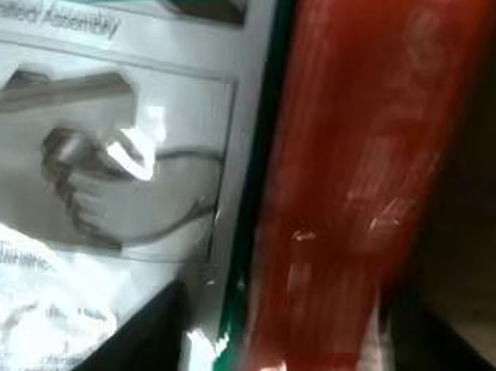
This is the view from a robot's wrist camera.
Compared with the jaws, is the long red packet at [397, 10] on the left or the right? Reply in plain English.
Answer:
The long red packet lies to the gripper's right.
vertical gripper-frame offset to the long red packet? Answer in m. Reply in plain English.
Answer:
On the wrist cam picture, the long red packet is away from where the fingers aim, vertically, by 0.062 m up.
